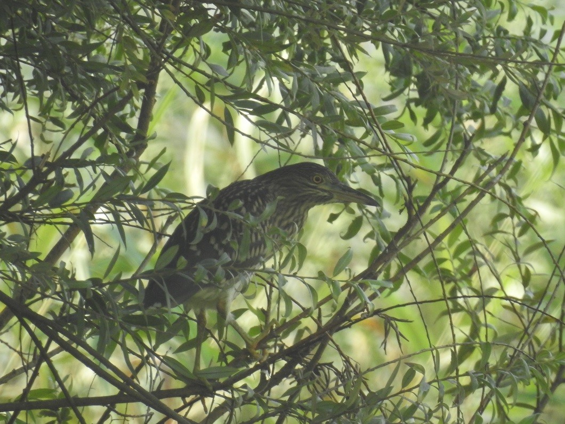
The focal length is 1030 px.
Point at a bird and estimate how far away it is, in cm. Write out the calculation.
Pixel: (239, 236)
Endpoints: (143, 304), (329, 170)
Span in the image = sqrt((329 - 143)^2 + (304 - 170)^2) = 229 px
Actual span ≈ 32.0 cm
Distance = focal length * actual span / span in the image = 1030 * 32.0 / 229 = 143.9 cm
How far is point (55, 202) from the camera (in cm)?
101.3
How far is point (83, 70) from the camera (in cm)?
107.7
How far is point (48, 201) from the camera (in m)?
1.006
